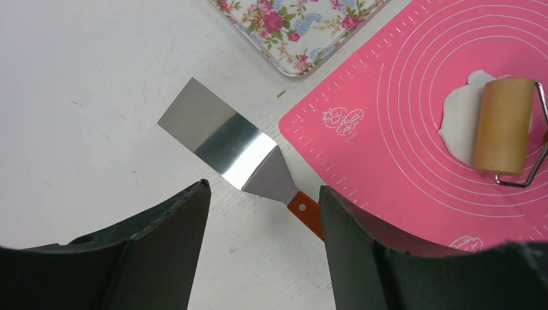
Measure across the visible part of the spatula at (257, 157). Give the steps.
Actual size ≈ 7.1 cm
Endpoints: (235, 186), (272, 139)
Apparent size = √((272 − 235)² + (186 − 139)²) = 60 px
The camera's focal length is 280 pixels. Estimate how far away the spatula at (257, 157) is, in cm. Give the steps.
Distance = focal length × actual size / apparent size = 280 × 7.1 / 60 = 33.1 cm
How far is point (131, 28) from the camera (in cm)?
34.3
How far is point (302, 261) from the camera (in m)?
0.325
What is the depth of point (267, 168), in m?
0.328
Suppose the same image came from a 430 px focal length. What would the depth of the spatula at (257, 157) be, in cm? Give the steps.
Distance = focal length × actual size / apparent size = 430 × 7.1 / 60 = 50.9 cm
